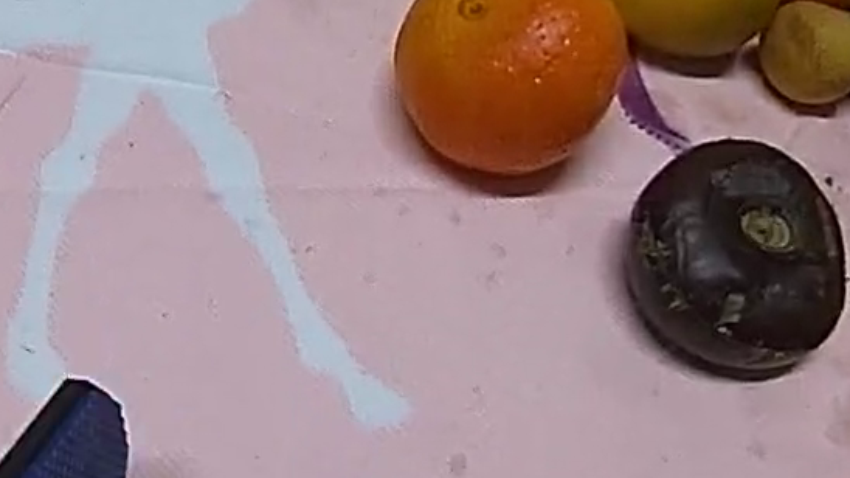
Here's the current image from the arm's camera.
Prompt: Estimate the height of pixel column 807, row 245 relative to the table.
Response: 1.8 cm

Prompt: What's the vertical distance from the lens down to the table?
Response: 13.8 cm

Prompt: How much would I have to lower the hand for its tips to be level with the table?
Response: 2.1 cm

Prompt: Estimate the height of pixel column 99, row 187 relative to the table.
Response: 0.0 cm

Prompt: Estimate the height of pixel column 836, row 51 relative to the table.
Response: 1.6 cm

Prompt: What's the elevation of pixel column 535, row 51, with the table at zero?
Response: 2.7 cm

